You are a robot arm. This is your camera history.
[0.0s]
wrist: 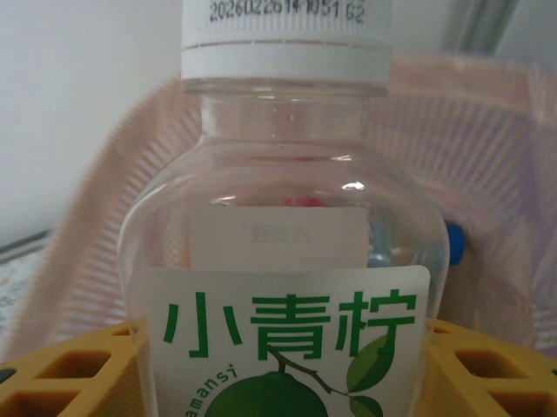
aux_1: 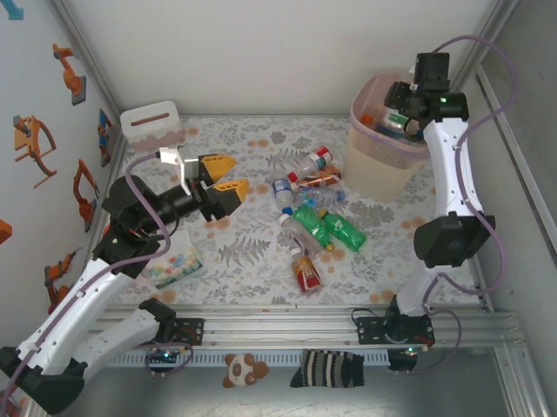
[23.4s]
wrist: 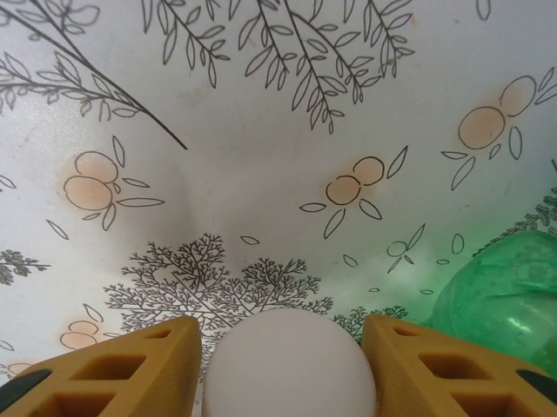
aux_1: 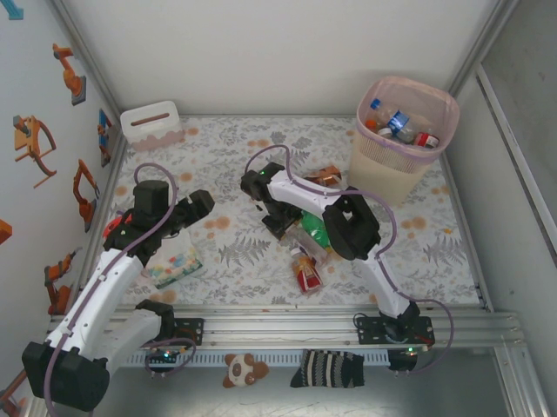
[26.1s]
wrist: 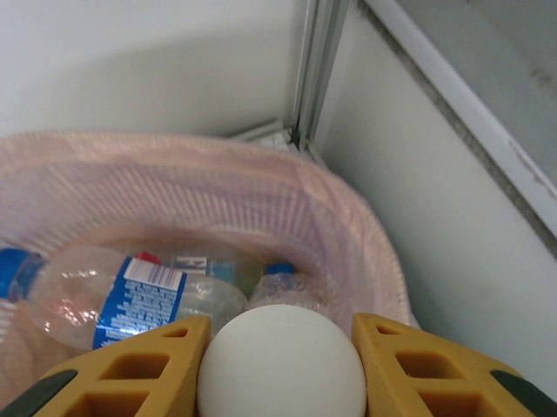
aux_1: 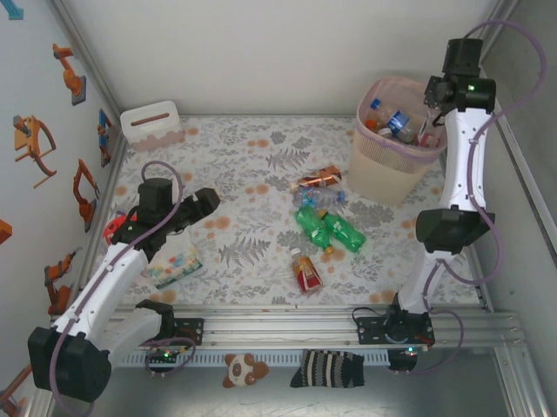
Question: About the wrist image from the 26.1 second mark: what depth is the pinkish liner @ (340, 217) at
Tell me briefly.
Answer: Estimated at 17.6 centimetres.

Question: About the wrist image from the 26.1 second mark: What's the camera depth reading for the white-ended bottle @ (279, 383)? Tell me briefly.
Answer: 7.2 centimetres from the camera.

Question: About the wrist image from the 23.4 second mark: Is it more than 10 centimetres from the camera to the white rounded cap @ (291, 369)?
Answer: No.

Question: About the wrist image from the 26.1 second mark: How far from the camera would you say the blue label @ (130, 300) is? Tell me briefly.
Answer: Looks like 20.1 centimetres.

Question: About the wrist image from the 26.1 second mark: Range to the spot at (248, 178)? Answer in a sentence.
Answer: It's about 19.0 centimetres away.

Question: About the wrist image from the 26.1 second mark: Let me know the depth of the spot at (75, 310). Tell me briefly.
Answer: Around 19.7 centimetres.

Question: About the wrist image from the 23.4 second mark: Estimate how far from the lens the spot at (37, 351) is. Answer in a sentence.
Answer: I'd estimate 11.0 centimetres.

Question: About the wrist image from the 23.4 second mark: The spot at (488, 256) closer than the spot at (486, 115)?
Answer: No.

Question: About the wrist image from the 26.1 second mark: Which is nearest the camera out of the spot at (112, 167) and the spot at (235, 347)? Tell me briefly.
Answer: The spot at (235, 347).

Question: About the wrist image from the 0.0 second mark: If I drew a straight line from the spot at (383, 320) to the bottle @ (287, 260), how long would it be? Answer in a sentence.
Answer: It's about 2.0 centimetres.

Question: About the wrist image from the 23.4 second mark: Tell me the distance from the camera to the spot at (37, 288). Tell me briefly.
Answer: 9.3 centimetres.

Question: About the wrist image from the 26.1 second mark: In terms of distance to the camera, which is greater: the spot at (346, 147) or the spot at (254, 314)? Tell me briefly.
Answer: Probably the spot at (346, 147).

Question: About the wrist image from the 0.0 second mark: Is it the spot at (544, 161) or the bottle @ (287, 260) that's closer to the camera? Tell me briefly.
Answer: The bottle @ (287, 260).

